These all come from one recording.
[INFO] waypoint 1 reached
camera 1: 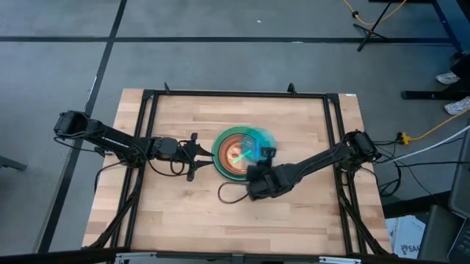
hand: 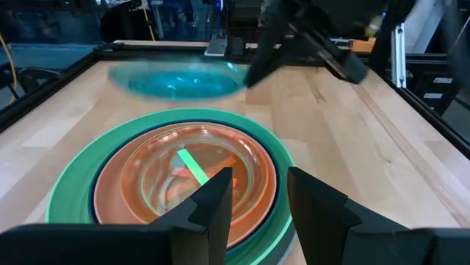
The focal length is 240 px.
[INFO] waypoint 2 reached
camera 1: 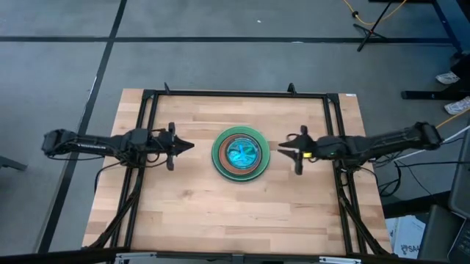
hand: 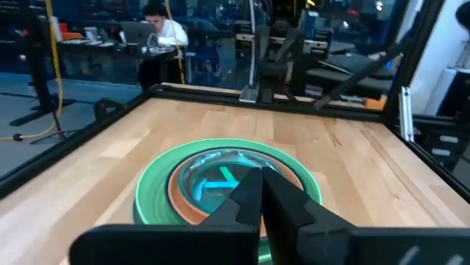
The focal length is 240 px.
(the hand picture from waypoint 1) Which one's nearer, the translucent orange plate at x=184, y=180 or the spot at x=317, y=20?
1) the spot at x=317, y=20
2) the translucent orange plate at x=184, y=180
1)
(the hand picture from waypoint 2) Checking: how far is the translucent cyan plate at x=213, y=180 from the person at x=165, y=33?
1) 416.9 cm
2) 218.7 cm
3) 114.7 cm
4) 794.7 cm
2)
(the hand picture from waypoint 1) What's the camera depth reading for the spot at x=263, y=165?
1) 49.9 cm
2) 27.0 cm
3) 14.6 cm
2)
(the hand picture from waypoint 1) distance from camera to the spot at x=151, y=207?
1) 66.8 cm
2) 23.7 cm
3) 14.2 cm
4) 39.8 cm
2)
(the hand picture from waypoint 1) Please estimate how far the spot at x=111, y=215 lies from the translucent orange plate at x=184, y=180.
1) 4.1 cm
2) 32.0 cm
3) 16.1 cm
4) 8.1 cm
4)
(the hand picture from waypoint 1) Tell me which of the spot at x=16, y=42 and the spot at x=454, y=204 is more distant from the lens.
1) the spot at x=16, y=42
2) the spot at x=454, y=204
1)
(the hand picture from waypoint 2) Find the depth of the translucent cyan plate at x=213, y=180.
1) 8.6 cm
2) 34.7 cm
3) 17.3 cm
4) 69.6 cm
2)
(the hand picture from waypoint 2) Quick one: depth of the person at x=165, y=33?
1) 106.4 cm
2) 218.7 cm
2)
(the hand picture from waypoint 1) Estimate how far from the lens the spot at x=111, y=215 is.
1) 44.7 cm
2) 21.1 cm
2)
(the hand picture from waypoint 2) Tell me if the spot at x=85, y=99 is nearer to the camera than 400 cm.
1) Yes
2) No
1)
